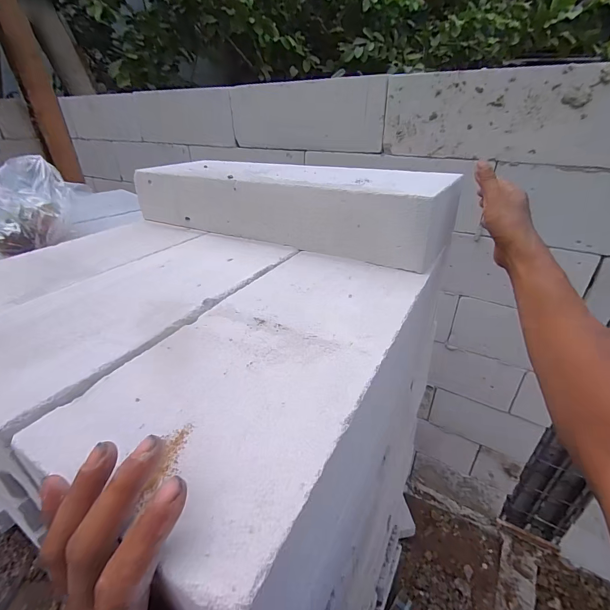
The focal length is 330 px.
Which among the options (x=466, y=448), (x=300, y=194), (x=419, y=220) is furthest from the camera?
(x=466, y=448)

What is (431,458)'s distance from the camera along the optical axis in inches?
53.73

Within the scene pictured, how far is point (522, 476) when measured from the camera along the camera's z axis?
118.8 centimetres

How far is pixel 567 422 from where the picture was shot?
312mm

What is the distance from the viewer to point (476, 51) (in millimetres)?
2020

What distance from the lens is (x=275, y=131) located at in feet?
3.714

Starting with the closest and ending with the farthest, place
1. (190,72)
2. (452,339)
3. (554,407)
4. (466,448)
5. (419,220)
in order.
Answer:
(554,407) < (419,220) < (452,339) < (466,448) < (190,72)

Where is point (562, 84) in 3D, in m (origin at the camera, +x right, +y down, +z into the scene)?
(0.541, -0.465, 0.681)

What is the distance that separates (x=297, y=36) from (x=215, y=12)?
0.679 meters

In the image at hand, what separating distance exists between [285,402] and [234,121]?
122.7 cm

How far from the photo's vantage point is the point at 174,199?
2.018 feet

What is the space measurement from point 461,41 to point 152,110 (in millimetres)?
1977

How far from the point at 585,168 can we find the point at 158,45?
7.137 feet

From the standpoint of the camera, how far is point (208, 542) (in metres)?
0.163

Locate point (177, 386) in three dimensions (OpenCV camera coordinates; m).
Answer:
(-0.101, 0.064, 0.260)

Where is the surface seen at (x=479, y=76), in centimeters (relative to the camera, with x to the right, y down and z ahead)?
(40.3, -52.9, 75.0)

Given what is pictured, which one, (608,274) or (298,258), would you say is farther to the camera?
(608,274)

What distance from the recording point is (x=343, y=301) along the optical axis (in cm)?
37.2

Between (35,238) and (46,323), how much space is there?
367 millimetres

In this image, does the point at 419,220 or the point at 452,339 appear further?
the point at 452,339

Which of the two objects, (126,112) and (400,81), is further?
(126,112)

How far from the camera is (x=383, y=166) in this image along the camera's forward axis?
97.3 cm

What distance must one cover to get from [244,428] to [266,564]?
0.081 metres
